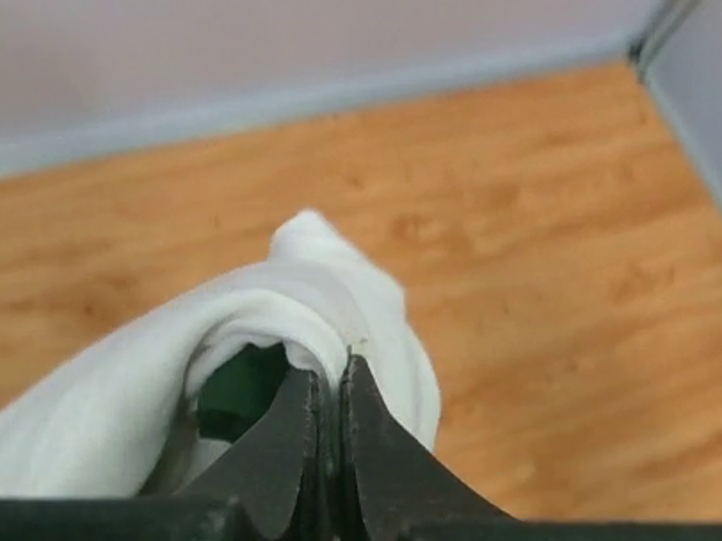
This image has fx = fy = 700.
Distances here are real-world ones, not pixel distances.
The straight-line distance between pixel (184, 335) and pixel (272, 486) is 82 mm.
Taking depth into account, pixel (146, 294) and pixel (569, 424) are 406 mm apart.
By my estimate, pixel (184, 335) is 155 mm from the camera.
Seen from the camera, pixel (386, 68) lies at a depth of 763 mm.
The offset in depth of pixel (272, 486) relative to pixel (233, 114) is -636 mm.
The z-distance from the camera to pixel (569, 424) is 647 mm.
